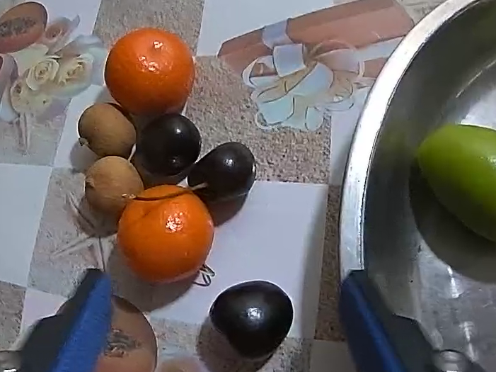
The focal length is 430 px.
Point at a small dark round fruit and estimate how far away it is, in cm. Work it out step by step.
Pixel: (253, 313)
Opposite edges: (228, 341), (280, 288)
Apparent span = √((280 - 228)² + (341 - 288)²) = 74 px
True span ≈ 2.6 cm
Depth = focal length · true span / apparent span = 430 · 2.6 / 74 = 15.1 cm
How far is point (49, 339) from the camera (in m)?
0.080
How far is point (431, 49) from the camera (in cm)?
15.0
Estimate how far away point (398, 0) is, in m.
0.193
